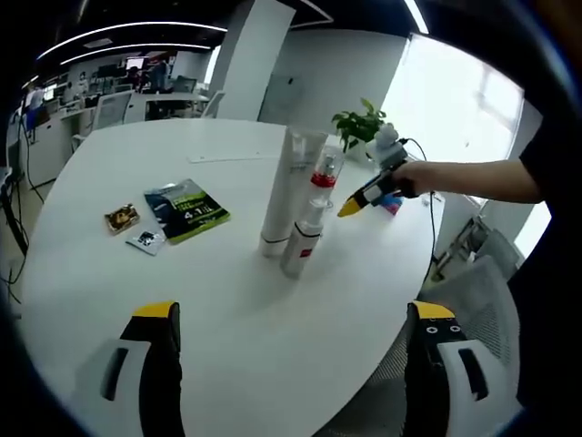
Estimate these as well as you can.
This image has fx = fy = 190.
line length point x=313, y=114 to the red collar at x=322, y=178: 3.062 metres
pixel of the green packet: x=186, y=211
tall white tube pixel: x=288, y=187
